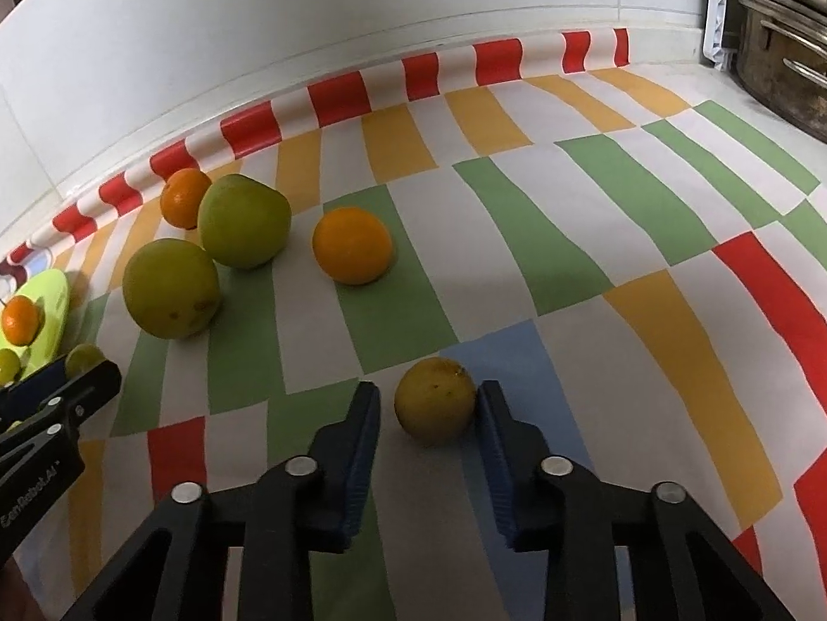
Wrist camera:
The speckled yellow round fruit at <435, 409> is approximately 1.0 in in width.
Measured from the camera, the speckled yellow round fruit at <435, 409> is 4.2 in away.
